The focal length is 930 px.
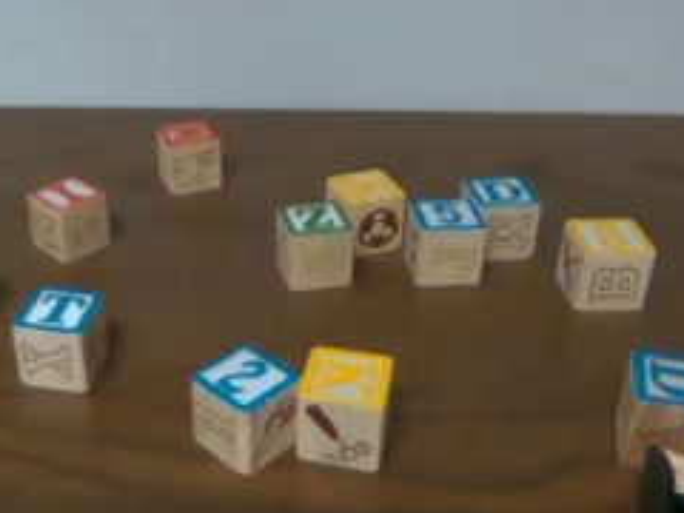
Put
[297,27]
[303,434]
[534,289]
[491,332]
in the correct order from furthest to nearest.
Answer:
1. [297,27]
2. [534,289]
3. [491,332]
4. [303,434]

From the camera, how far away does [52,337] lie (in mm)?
352

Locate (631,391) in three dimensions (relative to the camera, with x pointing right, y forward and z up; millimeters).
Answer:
(99, 351, -48)

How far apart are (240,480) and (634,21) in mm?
408

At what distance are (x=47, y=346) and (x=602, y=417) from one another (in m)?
0.217

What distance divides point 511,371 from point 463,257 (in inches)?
2.62

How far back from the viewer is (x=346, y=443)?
0.338 meters

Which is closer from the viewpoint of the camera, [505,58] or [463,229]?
[463,229]

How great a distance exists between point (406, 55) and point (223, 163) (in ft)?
0.476

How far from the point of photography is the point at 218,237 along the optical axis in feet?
1.567

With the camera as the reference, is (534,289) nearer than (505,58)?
Yes

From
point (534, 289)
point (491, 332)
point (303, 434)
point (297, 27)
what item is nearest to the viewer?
point (303, 434)

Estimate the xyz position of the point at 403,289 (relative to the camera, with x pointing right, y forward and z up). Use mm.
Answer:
(26, 444, -15)

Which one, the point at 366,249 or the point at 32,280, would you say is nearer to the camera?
the point at 32,280

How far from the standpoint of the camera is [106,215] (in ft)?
1.496

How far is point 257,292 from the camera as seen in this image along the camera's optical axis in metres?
0.438

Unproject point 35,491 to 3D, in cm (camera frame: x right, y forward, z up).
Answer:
(-11.0, 32.0, -8.5)

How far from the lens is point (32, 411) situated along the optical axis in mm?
355

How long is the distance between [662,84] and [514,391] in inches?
12.43

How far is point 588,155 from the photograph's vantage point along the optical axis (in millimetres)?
578

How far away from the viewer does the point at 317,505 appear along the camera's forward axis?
327 mm

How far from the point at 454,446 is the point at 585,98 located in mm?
340

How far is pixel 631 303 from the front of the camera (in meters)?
0.438
